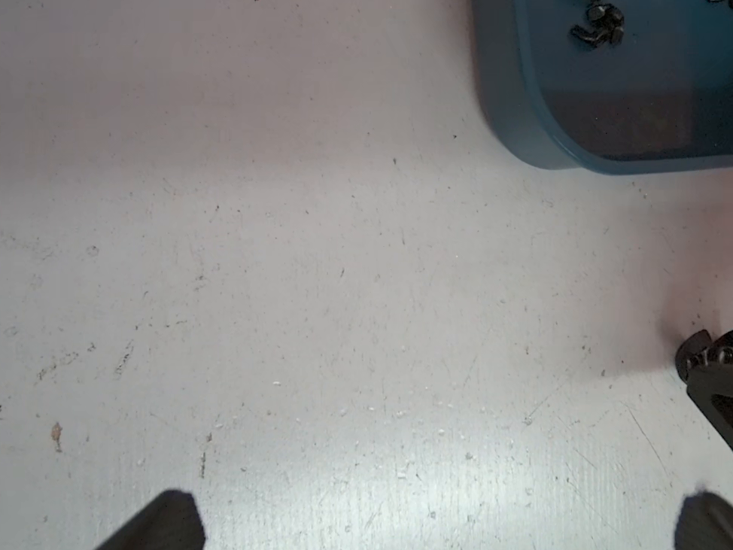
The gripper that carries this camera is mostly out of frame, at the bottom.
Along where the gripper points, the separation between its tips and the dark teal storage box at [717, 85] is 0.281 metres.
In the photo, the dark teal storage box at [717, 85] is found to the right of the gripper.
